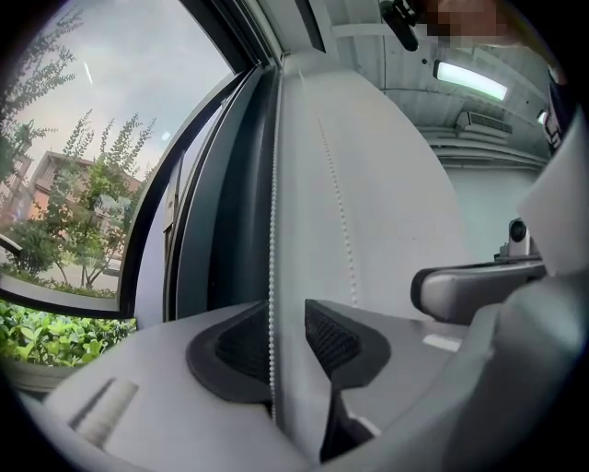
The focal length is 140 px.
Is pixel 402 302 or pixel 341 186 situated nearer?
pixel 402 302

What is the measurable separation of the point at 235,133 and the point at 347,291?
252 mm

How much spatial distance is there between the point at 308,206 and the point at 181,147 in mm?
297

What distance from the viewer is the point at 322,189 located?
165 millimetres

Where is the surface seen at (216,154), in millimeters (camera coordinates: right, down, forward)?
(-87, -93, 139)

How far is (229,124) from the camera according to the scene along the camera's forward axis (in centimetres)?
16.0

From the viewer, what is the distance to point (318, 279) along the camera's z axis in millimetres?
143

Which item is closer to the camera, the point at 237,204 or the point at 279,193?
the point at 237,204

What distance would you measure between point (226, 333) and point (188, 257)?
7.4cm

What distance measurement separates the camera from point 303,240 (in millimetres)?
156

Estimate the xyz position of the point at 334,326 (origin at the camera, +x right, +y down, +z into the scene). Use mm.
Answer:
(27, 59, 76)

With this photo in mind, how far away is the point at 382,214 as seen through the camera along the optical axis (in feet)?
0.464

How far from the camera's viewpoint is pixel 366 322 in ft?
0.225

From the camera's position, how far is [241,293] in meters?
0.130

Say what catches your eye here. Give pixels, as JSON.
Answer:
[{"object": "chain", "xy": [272, 231]}]

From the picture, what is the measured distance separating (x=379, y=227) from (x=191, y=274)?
0.629 ft

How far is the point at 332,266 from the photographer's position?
144mm

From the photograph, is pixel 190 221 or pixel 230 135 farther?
pixel 230 135
